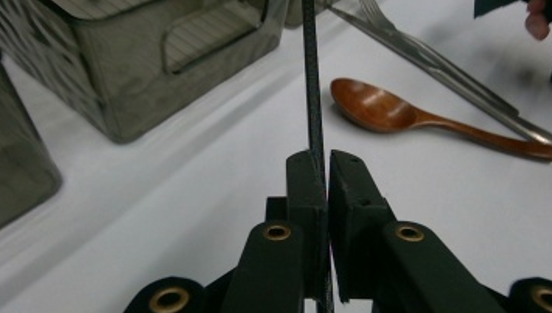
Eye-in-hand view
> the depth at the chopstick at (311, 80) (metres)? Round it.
0.13 meters
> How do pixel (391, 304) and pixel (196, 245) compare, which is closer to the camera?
pixel (391, 304)
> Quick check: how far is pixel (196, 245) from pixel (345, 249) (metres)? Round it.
0.11 meters
